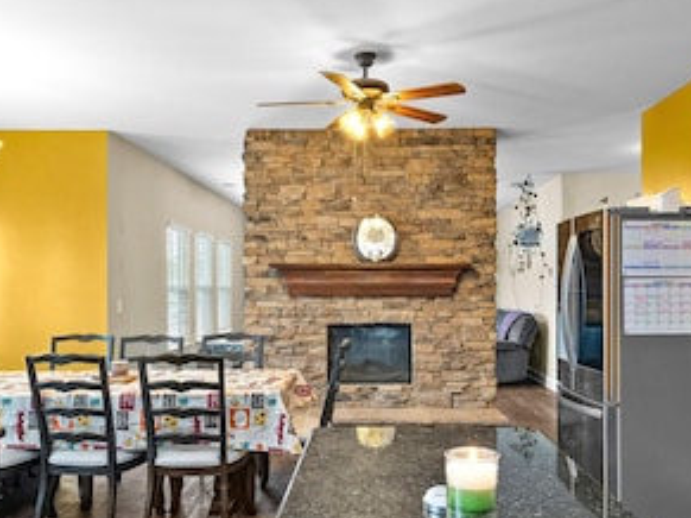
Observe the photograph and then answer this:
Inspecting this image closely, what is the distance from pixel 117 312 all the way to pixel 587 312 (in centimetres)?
405

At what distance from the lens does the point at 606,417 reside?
369cm

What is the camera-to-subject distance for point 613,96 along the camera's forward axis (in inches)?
198

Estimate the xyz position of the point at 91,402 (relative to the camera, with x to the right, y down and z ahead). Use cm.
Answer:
(-123, 70, 361)

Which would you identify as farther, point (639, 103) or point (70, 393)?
point (639, 103)

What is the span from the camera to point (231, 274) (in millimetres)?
11436

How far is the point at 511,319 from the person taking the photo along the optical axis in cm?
952

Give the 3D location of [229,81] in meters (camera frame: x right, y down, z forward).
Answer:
(-0.74, -1.13, 4.80)

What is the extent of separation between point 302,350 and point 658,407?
10.9ft

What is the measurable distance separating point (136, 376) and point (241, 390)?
0.83 meters

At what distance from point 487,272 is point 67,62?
363cm

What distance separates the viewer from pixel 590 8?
3513mm

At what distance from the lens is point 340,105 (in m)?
4.87

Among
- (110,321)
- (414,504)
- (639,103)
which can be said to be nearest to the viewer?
(414,504)

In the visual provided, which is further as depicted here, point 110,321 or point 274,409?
point 110,321

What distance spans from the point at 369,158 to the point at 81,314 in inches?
106

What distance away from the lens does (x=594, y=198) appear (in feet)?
26.9

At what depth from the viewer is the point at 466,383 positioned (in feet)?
20.7

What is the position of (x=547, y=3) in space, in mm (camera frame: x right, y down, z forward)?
(944, -1187, 3460)

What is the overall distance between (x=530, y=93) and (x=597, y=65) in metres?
0.67

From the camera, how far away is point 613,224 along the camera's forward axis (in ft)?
12.2

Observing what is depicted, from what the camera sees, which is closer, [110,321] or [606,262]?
[606,262]

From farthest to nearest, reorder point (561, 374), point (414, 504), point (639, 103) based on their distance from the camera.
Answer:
point (639, 103) > point (561, 374) > point (414, 504)
